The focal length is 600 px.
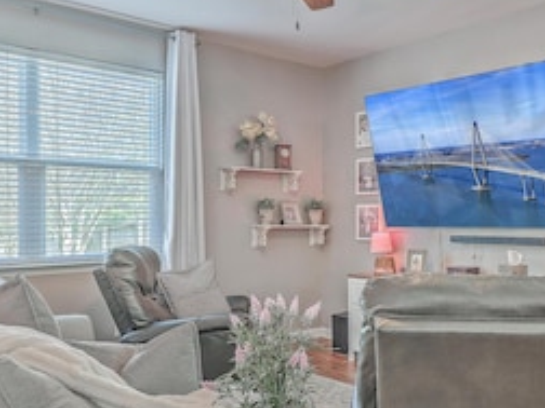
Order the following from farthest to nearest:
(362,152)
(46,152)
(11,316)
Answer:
(362,152) > (46,152) > (11,316)

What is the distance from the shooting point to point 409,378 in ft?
5.32

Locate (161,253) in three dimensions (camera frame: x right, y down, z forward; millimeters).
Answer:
(-832, 406, 5033)

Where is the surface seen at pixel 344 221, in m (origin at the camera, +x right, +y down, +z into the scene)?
(0.72, 0.17, 5.71)

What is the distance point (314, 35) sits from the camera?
5002 mm

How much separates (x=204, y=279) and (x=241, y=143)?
4.99 feet

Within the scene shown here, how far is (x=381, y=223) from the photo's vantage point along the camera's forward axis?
5.26 m

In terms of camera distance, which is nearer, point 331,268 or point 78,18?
point 78,18

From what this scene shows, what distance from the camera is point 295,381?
148 centimetres

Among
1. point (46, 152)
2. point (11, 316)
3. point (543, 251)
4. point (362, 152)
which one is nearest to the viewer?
point (11, 316)

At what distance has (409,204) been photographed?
15.7 ft

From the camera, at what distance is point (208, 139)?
5285 mm

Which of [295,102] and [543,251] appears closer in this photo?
[543,251]

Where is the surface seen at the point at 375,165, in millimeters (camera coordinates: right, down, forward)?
(918, -336, 5169)

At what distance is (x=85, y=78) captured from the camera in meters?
4.82

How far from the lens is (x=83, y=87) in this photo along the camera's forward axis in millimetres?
4809

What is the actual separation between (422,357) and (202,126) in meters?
3.91

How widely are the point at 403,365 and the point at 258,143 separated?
3986mm

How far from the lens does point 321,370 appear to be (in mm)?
4545

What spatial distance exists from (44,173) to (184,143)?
3.24 feet

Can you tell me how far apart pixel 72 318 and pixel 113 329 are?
21.7 inches

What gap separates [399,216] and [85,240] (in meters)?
2.40

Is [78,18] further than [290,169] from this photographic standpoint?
No
